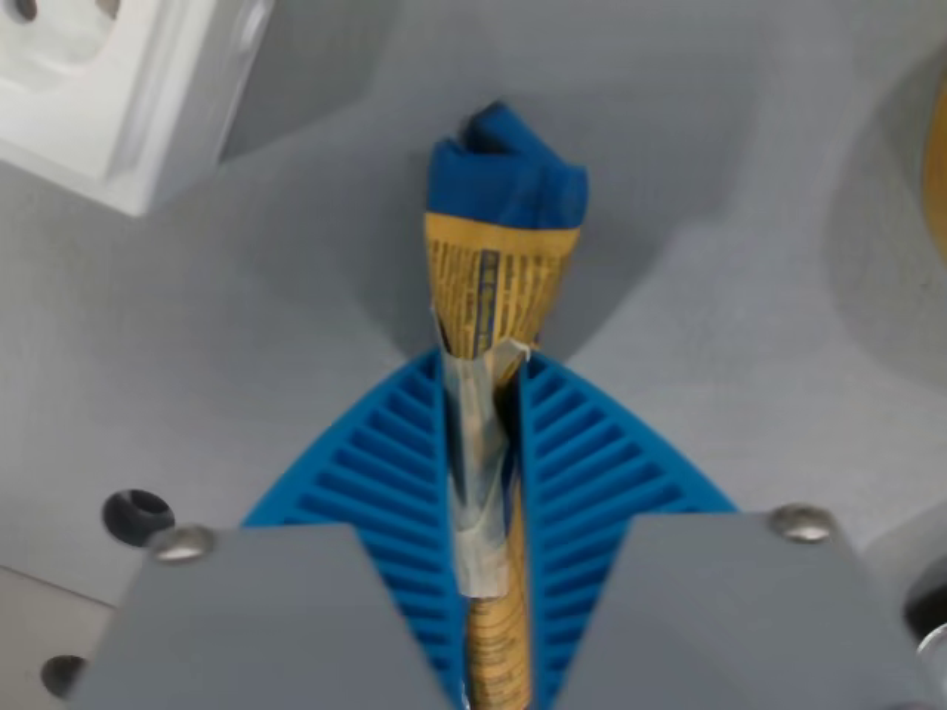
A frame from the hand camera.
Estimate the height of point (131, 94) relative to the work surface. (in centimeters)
about 4.7 cm

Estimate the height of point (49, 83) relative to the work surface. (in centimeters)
about 4.4 cm

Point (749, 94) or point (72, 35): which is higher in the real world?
point (72, 35)

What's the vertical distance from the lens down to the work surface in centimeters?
about 18.2 cm

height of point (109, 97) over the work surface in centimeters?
about 4.6 cm

